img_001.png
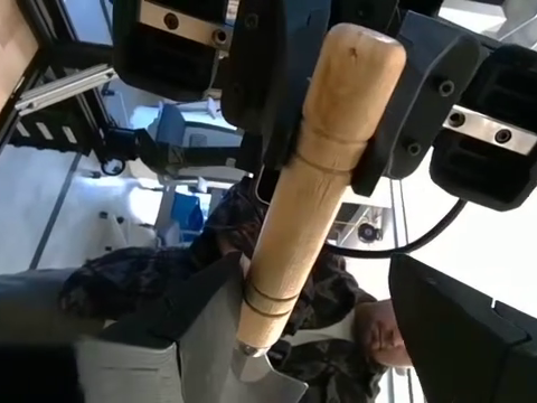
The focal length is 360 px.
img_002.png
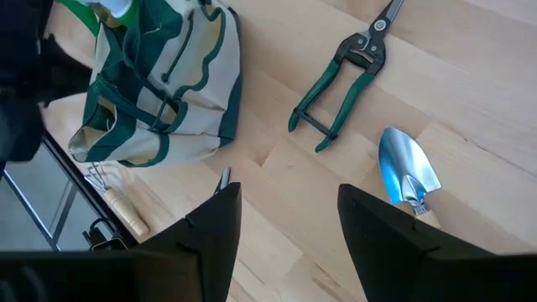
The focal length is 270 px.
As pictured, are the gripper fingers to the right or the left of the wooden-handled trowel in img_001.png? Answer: Right
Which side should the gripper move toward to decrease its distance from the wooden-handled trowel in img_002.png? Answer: Right
